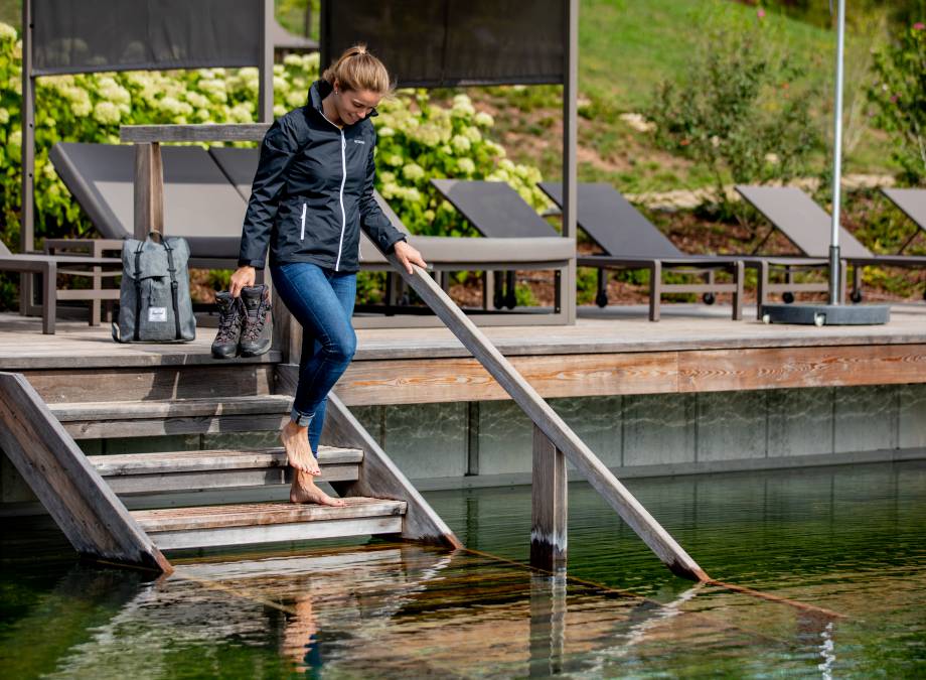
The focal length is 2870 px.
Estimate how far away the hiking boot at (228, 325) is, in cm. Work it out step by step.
Opposite edges: (229, 292), (224, 359)
Physical size ≈ 27.5 cm
Apparent size = √((229 - 224)² + (359 - 292)²) = 67 px
Distance = focal length × physical size / apparent size = 2870 × 27.5 / 67 = 1178.0 cm
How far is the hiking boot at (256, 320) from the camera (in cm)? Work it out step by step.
Opposite edges: (256, 284), (255, 357)
Physical size ≈ 29.7 cm
Apparent size = √((256 - 255)² + (357 - 284)²) = 73 px
Distance = focal length × physical size / apparent size = 2870 × 29.7 / 73 = 1167.7 cm
